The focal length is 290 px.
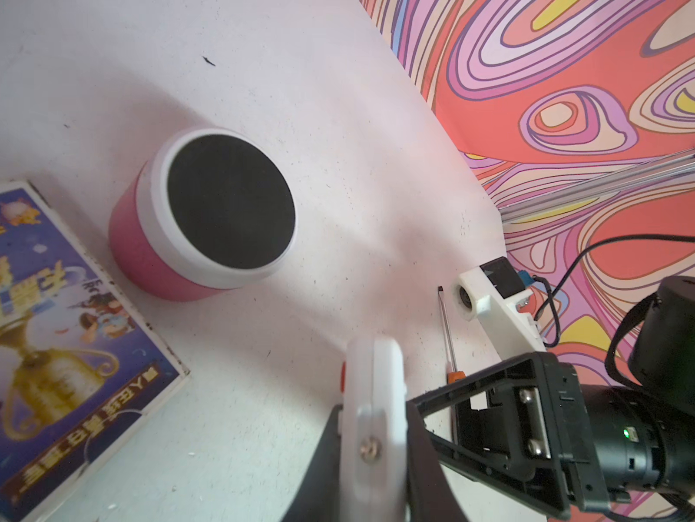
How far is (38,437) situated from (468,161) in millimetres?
731

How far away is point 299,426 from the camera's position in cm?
18.8

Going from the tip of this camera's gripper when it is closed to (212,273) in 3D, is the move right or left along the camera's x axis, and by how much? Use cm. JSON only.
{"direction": "left", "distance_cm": 5.6}

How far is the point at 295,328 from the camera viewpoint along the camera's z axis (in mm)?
200

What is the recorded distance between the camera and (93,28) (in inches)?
5.87

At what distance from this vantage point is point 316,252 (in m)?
0.23

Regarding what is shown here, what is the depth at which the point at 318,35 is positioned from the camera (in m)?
0.29

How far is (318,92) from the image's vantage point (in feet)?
0.89

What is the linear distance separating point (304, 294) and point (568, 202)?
31.90 inches

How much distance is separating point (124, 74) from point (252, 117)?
71 mm

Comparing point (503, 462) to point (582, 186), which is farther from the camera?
point (582, 186)

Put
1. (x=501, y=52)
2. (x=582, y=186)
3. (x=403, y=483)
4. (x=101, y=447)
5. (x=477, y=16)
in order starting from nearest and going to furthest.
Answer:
(x=403, y=483)
(x=101, y=447)
(x=477, y=16)
(x=501, y=52)
(x=582, y=186)

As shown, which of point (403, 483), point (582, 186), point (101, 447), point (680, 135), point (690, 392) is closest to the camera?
point (403, 483)

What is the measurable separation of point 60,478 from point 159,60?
181mm

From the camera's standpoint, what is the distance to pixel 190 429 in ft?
0.48

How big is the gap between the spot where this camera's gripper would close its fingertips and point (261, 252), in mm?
74

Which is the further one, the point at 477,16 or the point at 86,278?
the point at 477,16

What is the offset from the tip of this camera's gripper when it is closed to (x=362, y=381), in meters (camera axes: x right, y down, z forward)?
(-0.003, -0.022, -0.023)

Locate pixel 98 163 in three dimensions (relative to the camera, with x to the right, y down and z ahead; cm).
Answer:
(-11.0, -4.1, 14.0)

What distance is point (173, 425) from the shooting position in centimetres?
14.1

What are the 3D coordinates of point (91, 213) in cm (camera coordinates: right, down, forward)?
(-10.9, -1.9, 13.4)

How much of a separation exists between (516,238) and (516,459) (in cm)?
77.4

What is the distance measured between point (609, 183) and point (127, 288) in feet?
3.02

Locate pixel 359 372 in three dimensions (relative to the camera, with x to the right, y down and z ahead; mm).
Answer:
(3, 26, 73)

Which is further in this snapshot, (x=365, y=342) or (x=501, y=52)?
(x=501, y=52)

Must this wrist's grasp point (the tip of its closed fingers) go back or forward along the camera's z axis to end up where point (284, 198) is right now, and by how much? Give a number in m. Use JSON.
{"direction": "forward", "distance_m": 0.046}

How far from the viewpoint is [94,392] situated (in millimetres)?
110
